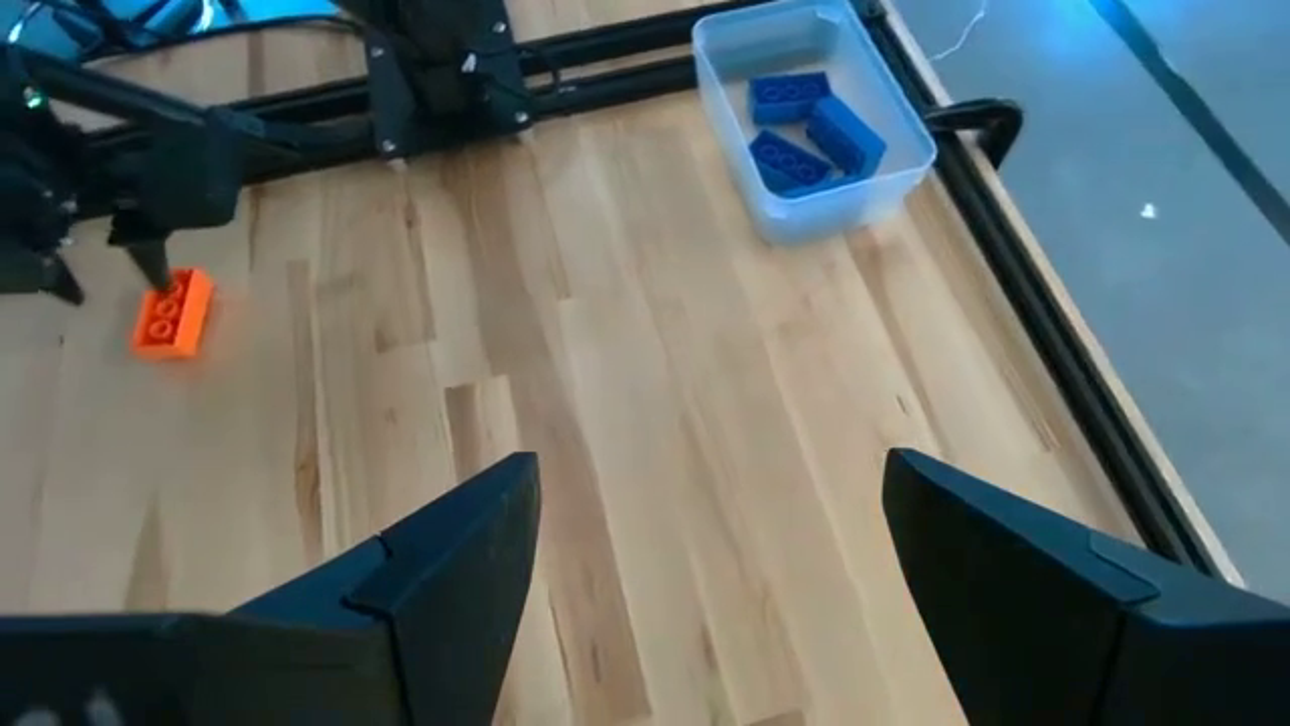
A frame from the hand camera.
Q1. If arms enter from the left and right edges of the photo and the nearer arm always does the grasp, should the right arm take the block located at (168, 325)?
[A] yes [B] no
A1. B

Q2. Reading the photo right to left like a line of Arabic text, do you come to the block located at (168, 325) before or after the photo's centre?
[A] after [B] before
A2. A

